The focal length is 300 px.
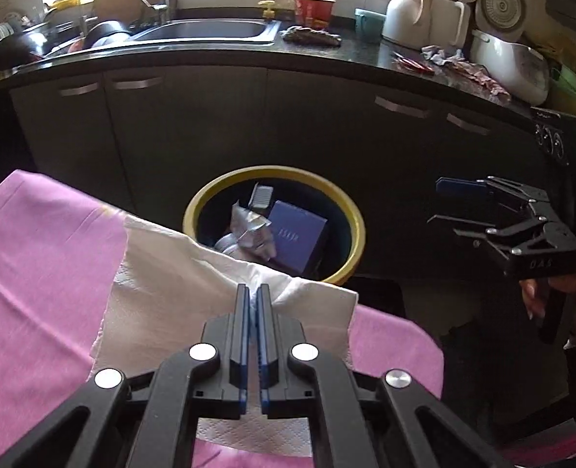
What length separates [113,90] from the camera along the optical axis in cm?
57.4

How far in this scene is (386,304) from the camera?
1073mm

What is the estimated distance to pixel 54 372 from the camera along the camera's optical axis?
0.168m

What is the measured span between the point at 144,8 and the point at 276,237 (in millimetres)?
955

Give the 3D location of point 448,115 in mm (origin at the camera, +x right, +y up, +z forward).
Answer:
(392, 272, 600)

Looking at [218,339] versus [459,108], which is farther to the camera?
[459,108]

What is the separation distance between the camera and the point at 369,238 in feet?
3.054

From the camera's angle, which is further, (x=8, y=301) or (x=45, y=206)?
(x=45, y=206)

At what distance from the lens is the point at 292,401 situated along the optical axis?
2.67 inches

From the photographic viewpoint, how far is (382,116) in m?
0.623

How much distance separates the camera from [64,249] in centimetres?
25.0

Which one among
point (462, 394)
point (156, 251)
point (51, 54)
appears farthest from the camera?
point (462, 394)

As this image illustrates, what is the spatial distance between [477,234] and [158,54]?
0.657 meters

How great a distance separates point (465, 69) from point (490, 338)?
39.23 inches

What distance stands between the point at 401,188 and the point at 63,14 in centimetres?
150.1

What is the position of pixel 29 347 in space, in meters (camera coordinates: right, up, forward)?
(-0.221, -0.105, 0.174)

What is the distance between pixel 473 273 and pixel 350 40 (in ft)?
3.244

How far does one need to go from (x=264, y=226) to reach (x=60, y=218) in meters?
0.255

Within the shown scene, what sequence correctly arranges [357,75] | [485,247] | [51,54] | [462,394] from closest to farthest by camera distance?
[485,247] → [357,75] → [51,54] → [462,394]

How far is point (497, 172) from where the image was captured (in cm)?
70.0

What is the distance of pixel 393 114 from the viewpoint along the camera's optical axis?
615 mm

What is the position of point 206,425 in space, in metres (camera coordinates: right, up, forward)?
(-0.032, -0.082, 0.104)

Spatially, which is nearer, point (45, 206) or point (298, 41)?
point (45, 206)
